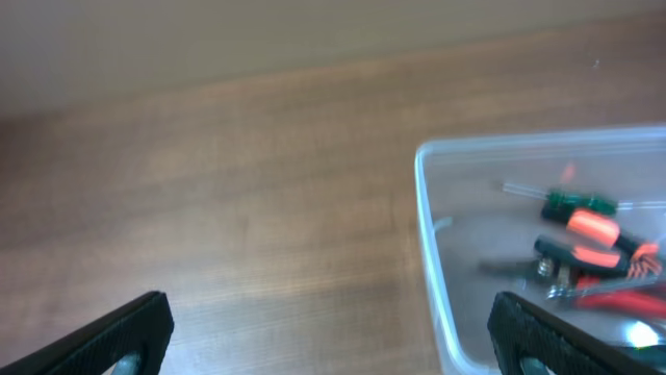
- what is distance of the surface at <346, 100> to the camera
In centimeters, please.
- 50.2 centimeters.
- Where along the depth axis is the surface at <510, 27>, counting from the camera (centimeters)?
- 56.3 centimeters.
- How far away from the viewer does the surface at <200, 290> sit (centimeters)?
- 34.4 centimeters.
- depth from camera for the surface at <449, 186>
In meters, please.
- 0.390 meters.
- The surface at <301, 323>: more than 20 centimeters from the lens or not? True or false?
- True.
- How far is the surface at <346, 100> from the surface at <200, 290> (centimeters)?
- 32.2 centimeters.
